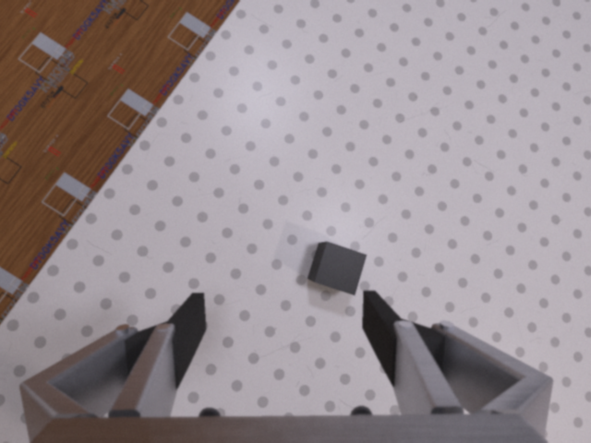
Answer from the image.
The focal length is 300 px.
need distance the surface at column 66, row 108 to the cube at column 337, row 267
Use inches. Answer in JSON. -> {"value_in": 43.9}
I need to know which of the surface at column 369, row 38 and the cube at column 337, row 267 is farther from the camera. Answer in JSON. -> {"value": "surface at column 369, row 38"}
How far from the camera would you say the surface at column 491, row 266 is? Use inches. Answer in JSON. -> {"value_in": 16.4}
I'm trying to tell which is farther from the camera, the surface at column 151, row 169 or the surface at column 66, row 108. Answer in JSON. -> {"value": "surface at column 66, row 108"}
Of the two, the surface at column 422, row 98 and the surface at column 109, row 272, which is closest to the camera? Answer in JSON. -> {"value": "surface at column 109, row 272"}
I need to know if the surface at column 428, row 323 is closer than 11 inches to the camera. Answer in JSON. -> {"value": false}
